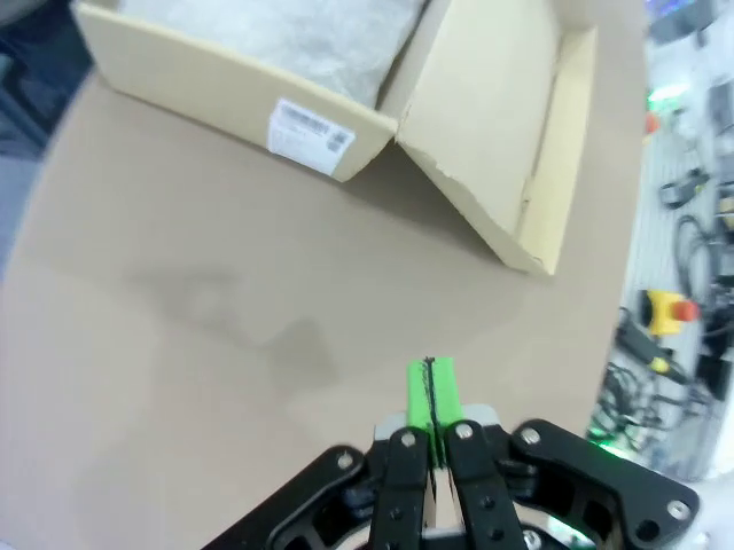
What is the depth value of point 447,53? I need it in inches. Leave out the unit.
9.3
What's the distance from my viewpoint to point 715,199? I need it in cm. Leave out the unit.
77.5
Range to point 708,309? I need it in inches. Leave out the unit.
29.4
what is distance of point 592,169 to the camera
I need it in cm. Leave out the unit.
43.5
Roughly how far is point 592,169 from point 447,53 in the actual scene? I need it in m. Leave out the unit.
0.292
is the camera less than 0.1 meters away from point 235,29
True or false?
False.
